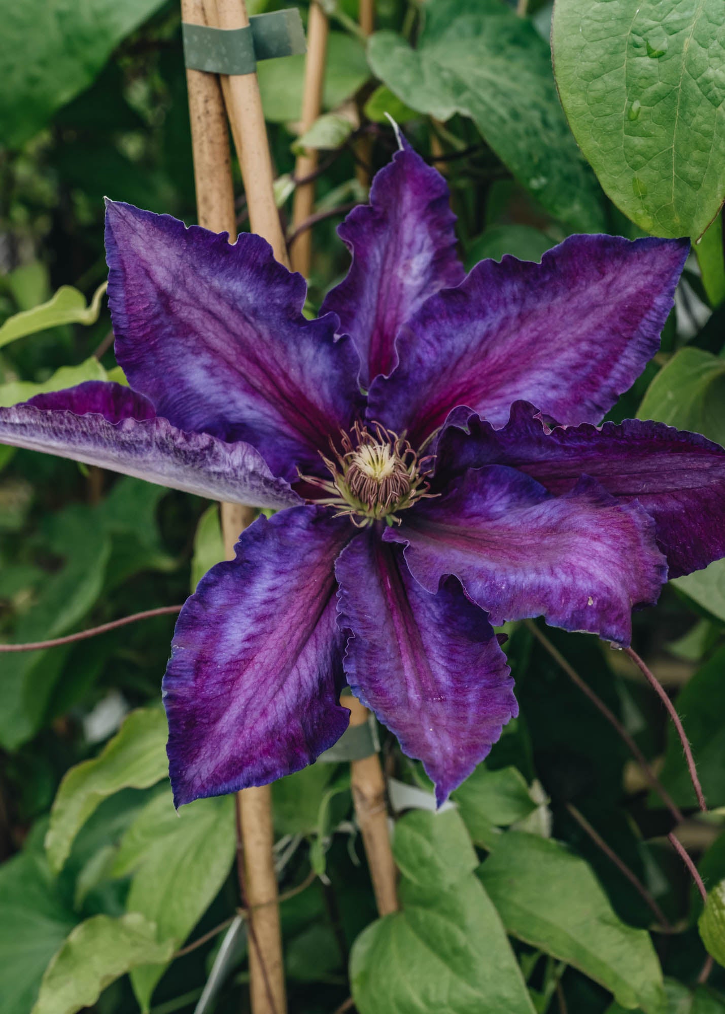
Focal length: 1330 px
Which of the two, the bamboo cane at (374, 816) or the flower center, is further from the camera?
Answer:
The bamboo cane lies farther out.
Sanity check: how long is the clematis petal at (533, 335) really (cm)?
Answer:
It's 8.0 centimeters long.
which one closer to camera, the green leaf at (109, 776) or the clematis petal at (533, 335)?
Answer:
The clematis petal is the nearer one.
